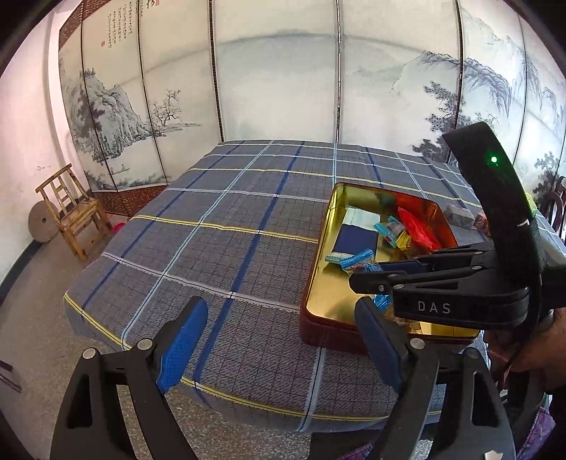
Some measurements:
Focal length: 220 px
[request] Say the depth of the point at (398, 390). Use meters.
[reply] 0.054 m
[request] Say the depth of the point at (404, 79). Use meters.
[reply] 0.540 m
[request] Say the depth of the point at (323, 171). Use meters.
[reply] 0.473 m
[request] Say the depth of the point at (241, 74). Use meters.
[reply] 0.668 m
